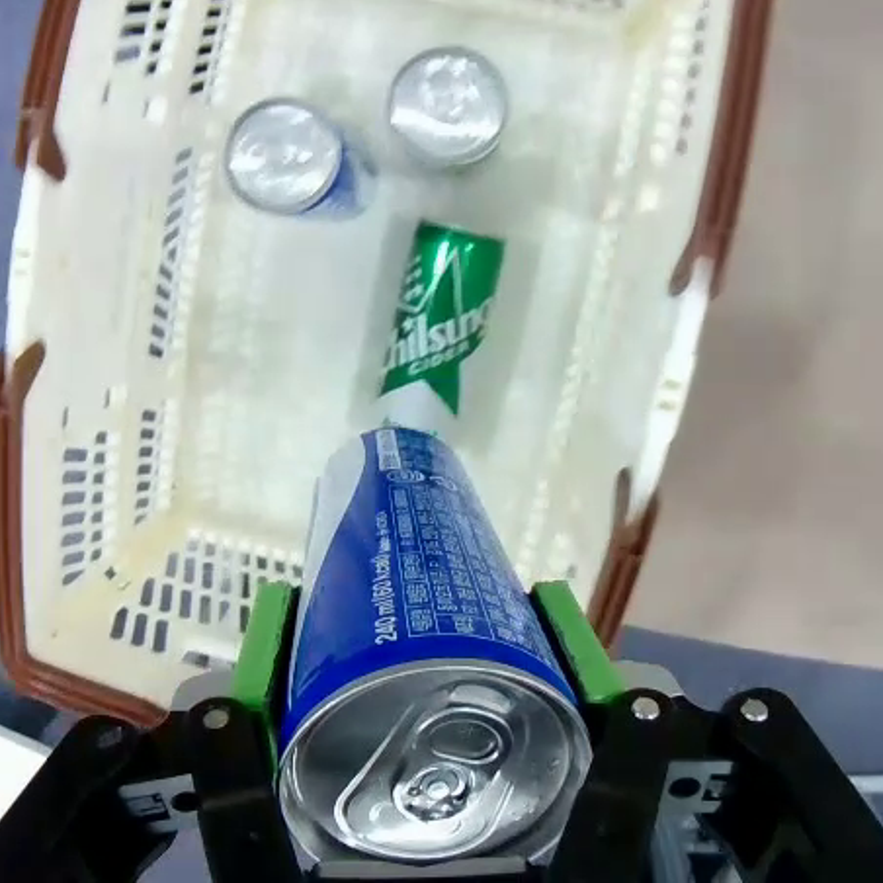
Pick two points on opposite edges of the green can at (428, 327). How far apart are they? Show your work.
True size ≈ 5.0 cm
Edges: (394, 319), (484, 340)
Size in the image = √((484 - 394)² + (340 - 319)²) = 92 px
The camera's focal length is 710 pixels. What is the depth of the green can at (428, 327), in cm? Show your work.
Depth = focal length · true size / size in the image = 710 · 5.0 / 92 = 38.6 cm
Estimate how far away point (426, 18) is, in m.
0.38
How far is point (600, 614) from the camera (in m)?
0.24
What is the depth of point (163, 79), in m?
0.30
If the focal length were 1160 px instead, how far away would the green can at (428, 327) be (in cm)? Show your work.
Depth = focal length · true size / size in the image = 1160 · 5.0 / 92 = 63.0 cm
